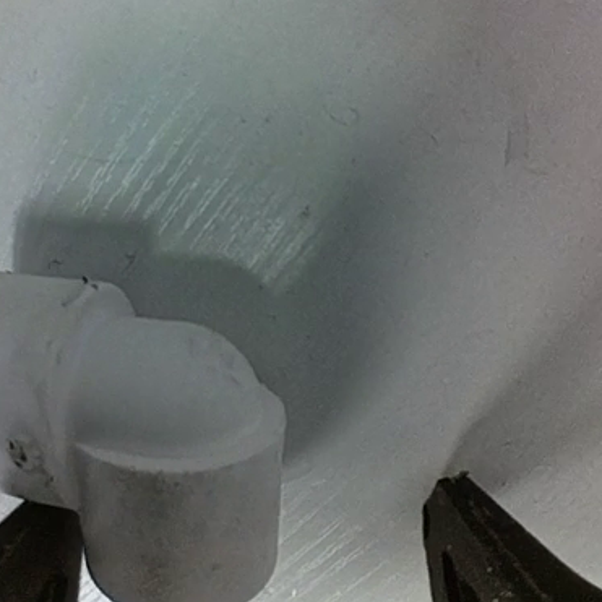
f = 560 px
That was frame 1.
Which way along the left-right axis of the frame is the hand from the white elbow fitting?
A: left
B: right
B
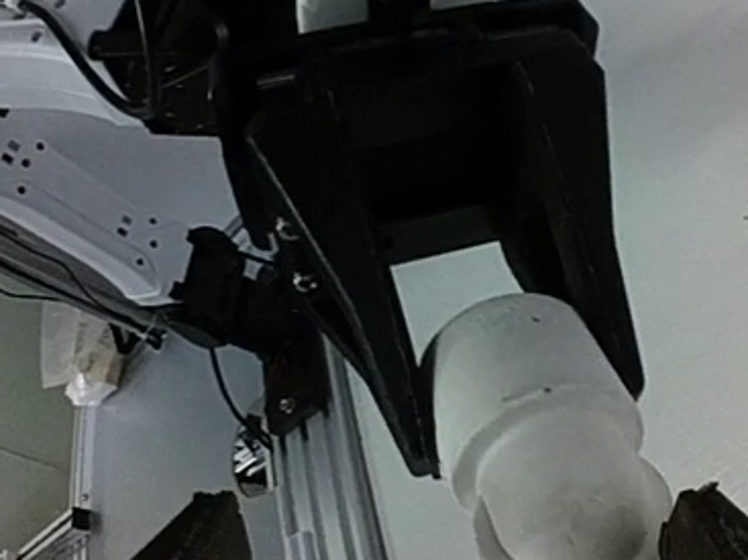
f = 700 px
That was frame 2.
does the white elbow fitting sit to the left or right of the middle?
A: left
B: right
B
